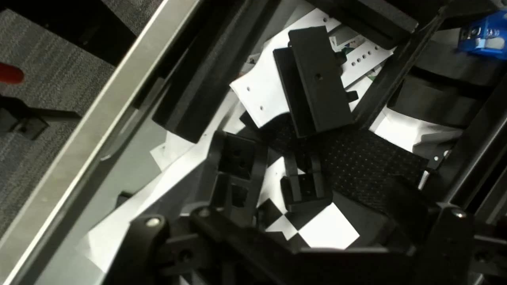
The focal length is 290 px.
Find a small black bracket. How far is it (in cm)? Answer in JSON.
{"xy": [307, 196], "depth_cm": 24.0}
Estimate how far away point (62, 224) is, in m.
0.244
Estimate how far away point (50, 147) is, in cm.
89.8
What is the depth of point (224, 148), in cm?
22.5
